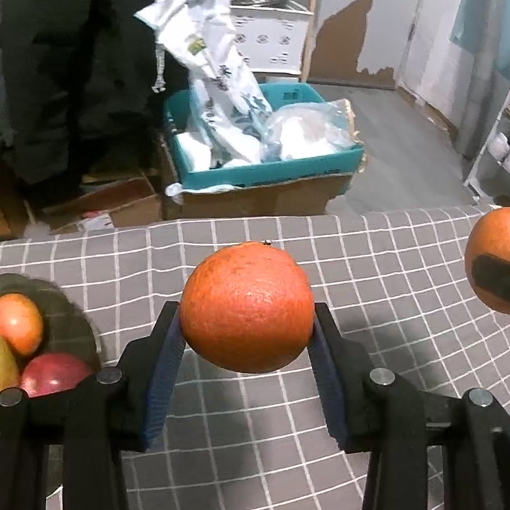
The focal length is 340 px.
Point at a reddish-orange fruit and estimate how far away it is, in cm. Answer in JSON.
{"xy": [246, 304], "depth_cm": 9.7}
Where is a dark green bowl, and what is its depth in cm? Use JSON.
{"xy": [69, 332], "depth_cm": 32.0}
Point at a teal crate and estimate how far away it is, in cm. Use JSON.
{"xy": [281, 94], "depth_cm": 78.0}
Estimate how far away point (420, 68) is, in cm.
161.2
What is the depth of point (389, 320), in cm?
38.0
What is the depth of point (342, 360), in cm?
8.1
